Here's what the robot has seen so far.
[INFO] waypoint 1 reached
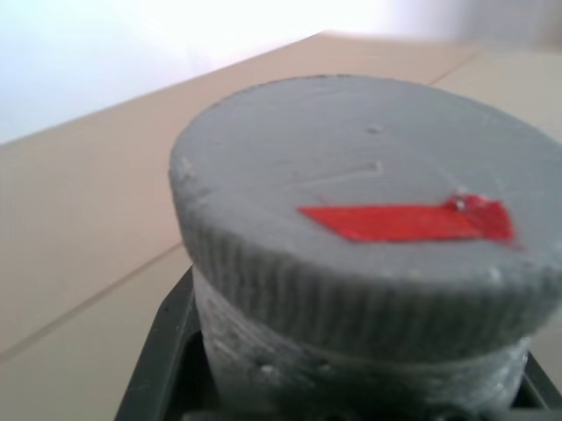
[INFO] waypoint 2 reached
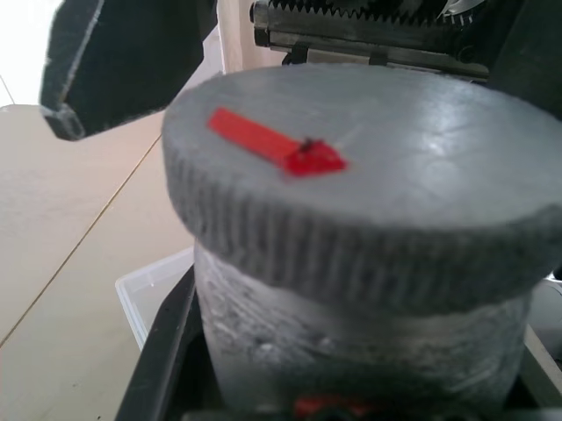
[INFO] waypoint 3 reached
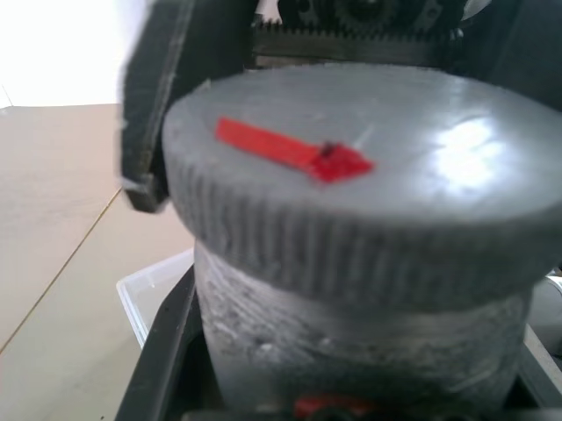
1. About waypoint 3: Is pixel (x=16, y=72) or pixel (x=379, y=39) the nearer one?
pixel (x=379, y=39)
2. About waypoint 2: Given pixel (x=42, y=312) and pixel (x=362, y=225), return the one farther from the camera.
pixel (x=42, y=312)
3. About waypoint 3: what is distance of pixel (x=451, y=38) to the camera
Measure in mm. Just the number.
82
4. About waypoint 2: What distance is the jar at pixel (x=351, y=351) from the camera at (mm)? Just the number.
54
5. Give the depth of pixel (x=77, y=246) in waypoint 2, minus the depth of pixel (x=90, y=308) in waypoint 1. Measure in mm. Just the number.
126
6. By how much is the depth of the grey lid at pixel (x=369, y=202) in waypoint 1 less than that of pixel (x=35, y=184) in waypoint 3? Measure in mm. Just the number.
411
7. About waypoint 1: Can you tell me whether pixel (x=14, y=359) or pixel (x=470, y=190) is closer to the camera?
pixel (x=470, y=190)
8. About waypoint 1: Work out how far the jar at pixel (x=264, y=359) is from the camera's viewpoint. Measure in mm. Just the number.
60
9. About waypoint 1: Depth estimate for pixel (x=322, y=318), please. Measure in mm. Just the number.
51
